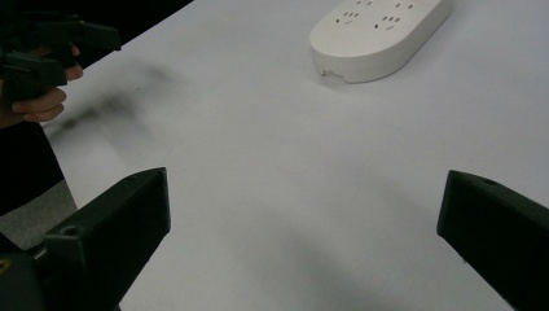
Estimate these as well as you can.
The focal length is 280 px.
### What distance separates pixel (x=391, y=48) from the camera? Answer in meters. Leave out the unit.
0.24

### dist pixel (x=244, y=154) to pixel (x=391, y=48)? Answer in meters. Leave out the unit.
0.16

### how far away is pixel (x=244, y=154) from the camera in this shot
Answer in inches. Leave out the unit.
10

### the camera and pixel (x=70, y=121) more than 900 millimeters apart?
No

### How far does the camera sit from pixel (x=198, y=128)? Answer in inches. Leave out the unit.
12

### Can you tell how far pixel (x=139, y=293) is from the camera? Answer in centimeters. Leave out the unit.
20

